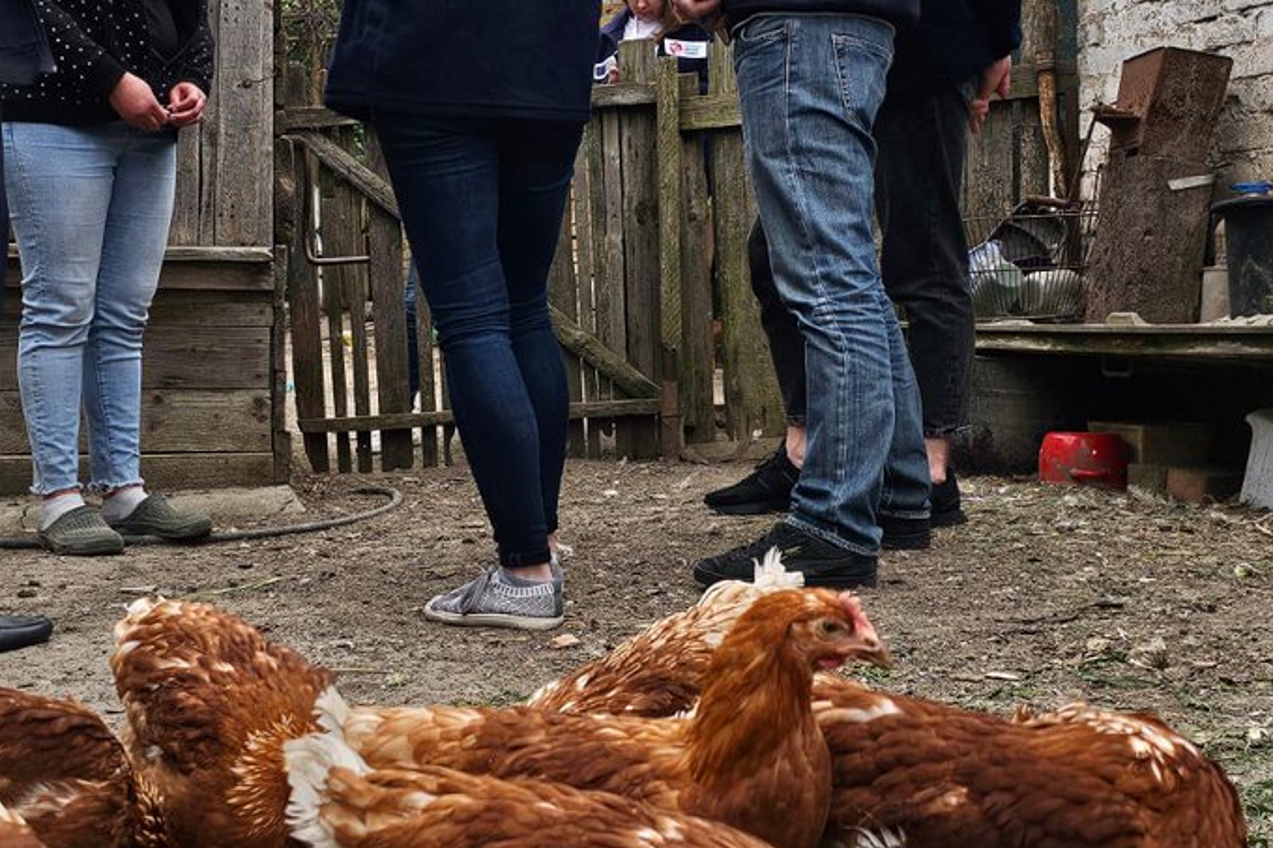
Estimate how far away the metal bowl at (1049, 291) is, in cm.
900.8
